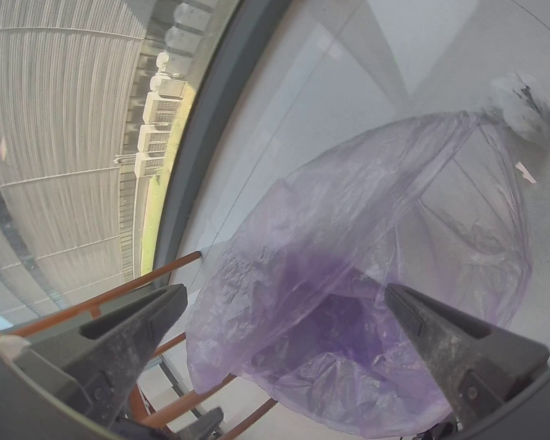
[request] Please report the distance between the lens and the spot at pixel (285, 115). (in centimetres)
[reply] 36.2 cm
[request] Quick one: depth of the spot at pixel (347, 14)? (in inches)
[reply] 9.0 in
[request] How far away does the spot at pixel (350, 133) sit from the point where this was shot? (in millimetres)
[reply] 299 mm
